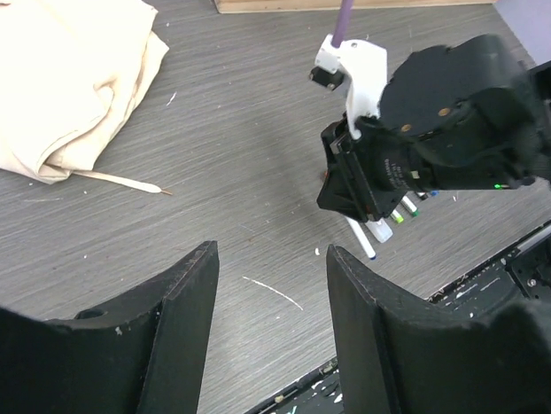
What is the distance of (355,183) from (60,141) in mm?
290

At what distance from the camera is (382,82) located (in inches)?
10.92

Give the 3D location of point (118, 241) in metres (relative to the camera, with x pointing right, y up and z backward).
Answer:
(-0.172, -0.038, -0.378)

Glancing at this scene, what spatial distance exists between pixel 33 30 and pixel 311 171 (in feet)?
1.190

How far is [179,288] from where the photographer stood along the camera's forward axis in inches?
3.63

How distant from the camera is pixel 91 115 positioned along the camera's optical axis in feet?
1.202

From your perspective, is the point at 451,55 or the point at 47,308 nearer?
the point at 451,55

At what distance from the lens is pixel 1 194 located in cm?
36.5

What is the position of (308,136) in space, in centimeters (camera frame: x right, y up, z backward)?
(4.6, 9.7, -48.1)

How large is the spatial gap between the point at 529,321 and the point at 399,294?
0.187 feet

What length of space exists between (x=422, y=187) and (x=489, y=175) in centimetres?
5.3

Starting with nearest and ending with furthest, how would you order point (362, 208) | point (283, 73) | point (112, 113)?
point (362, 208)
point (112, 113)
point (283, 73)

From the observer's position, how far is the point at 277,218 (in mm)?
430

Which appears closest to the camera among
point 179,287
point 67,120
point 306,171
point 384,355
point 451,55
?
point 384,355

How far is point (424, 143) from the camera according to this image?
0.651ft

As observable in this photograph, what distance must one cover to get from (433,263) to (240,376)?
287mm

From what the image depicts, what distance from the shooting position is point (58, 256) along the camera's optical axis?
0.359 m

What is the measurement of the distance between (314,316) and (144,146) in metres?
0.285

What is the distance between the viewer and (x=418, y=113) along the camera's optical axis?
19.2cm

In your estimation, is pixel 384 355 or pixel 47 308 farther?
pixel 47 308

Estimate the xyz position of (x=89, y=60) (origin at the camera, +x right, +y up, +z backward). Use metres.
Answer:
(-0.211, 0.167, -0.393)

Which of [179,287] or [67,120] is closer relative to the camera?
[179,287]

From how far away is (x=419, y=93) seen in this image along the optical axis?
0.195m
